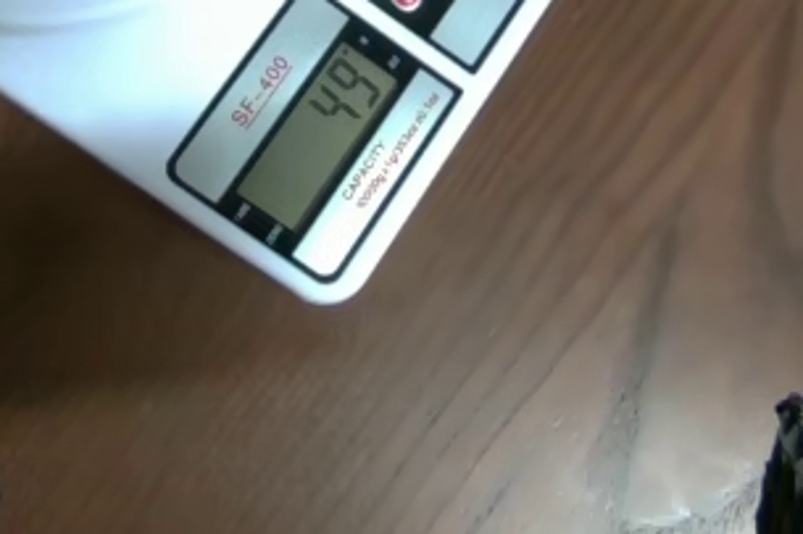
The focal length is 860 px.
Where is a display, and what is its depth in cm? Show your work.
Pixel: (343, 101)
Edges: (265, 212), (373, 60)
Size in pixels = √((373 − 265)² + (212 − 60)²) = 186 px
Actual size ≈ 5.2 cm
Distance from the camera = focal length × actual size ÷ size in pixels = 860 × 5.2 ÷ 186 = 24.0 cm
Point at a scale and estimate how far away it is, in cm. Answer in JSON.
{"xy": [256, 19], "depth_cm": 23.6}
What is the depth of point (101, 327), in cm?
23.6
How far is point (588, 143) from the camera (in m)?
0.259
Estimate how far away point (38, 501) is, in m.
0.226
